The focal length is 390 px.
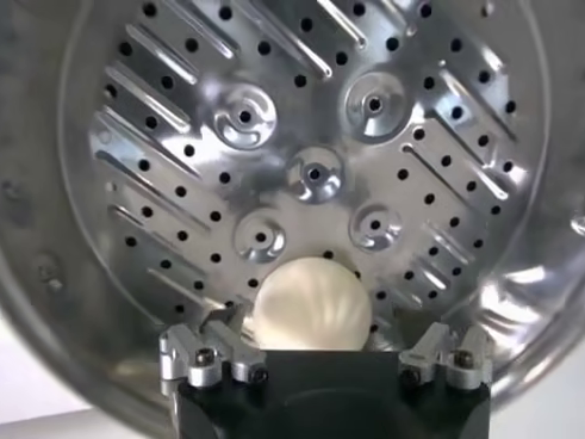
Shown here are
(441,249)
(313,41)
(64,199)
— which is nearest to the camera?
(313,41)

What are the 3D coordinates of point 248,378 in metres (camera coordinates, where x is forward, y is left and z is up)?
(0.147, 0.017, -0.060)

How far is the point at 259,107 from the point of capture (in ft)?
0.702

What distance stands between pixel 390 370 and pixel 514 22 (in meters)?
0.187

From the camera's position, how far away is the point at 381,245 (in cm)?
25.0

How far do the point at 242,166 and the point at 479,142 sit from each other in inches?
5.51

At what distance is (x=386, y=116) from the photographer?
218 millimetres

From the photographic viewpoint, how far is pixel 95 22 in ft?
0.625

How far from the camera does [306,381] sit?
14.9 cm

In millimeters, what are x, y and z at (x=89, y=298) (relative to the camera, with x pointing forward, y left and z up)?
(228, 117, -46)

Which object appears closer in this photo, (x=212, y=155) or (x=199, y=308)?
(x=212, y=155)

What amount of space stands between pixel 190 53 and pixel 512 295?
0.231m

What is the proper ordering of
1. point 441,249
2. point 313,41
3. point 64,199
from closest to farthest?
point 313,41
point 64,199
point 441,249

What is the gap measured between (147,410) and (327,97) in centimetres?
19.0

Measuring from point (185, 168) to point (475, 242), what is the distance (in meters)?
0.191

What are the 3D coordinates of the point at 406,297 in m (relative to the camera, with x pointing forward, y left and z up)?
(0.265, -0.079, -0.053)

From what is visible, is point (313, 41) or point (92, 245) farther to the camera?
point (92, 245)

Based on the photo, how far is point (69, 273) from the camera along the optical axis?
0.713 feet

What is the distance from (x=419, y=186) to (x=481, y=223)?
50 mm

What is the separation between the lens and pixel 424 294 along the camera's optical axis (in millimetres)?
264

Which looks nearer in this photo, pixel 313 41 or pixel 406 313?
pixel 313 41

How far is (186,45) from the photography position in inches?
7.88

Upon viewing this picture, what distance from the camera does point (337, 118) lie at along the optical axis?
0.218 metres
